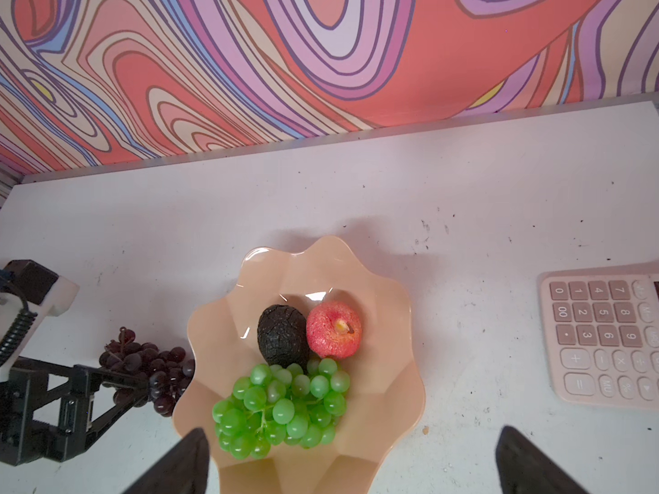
**Question:** After going 3.1 inches forward, am I still short of the pink calculator?
**Answer:** Yes.

**Question:** In gripper terms, how much left/right and up/down until the tool tip points at the fruit bowl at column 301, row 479?
**Answer:** Adjust 2.0 inches to the left and 8.1 inches down.

**Question:** The small red fruit: how far in front of the fingers, along the direction the hand points?
**Answer:** Around 7.8 inches to go.

